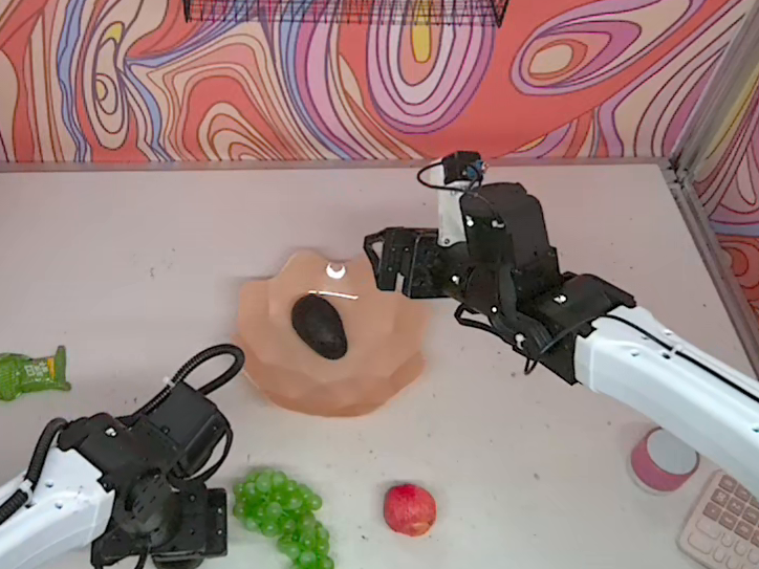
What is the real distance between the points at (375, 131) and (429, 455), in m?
0.538
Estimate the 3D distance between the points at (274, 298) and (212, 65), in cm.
36.6
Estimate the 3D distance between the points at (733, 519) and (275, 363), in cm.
55.7
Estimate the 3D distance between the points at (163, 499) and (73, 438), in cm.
9.4
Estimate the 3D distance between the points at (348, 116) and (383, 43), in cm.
14.2
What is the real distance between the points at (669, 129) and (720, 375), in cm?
84.4
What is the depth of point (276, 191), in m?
1.270
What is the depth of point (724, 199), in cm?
119.9
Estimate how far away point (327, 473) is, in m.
0.913
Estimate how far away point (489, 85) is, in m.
1.175
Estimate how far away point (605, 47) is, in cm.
113.4
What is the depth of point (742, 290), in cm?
114.6
